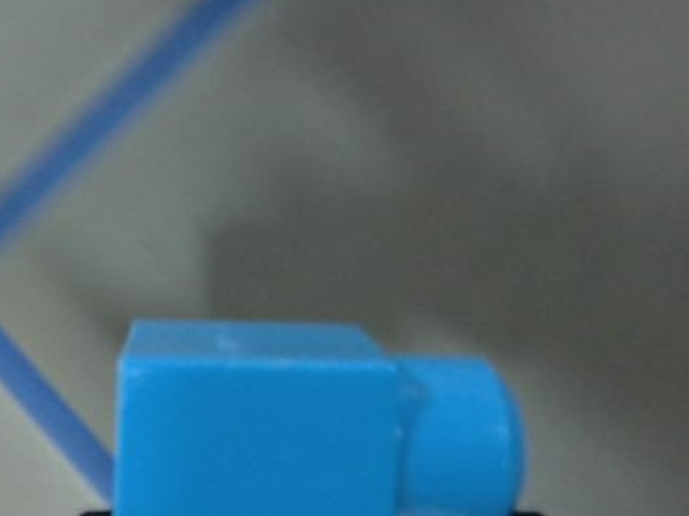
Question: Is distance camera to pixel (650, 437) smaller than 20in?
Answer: Yes

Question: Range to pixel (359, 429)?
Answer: 130mm

